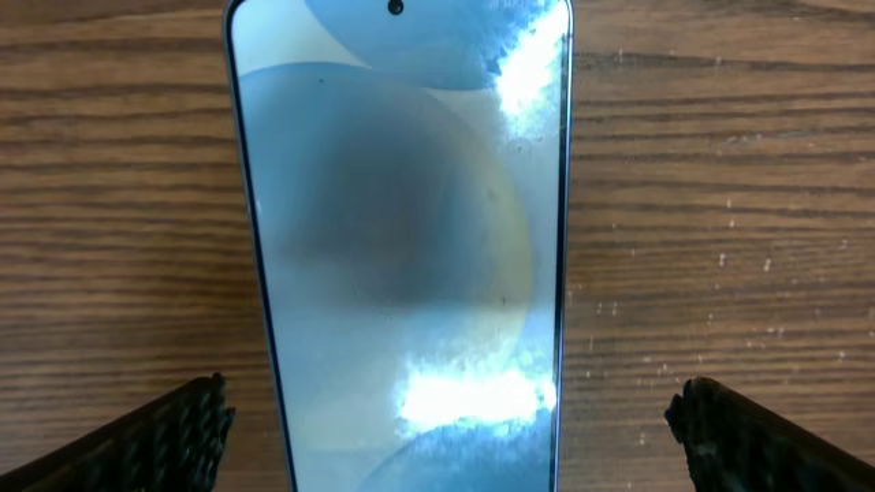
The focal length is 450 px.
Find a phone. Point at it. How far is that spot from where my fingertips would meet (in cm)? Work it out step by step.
Where the fingertips would meet: pixel (434, 404), depth ≈ 9.5 cm
Phone: pixel (402, 107), depth ≈ 10.7 cm
Ahead = object depth − fingertip depth = 10.7 − 9.5 = 1.2 cm
Right of the fingertips ≈ -0.8 cm
Down from the fingertips ≈ -6.7 cm
Total distance = √(ahead² + right² + down²) = √(1.2² + (-0.8)² + (-6.7)²) = 6.9 cm
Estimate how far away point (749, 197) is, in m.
0.114
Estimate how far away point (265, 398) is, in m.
0.126
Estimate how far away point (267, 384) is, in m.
0.125
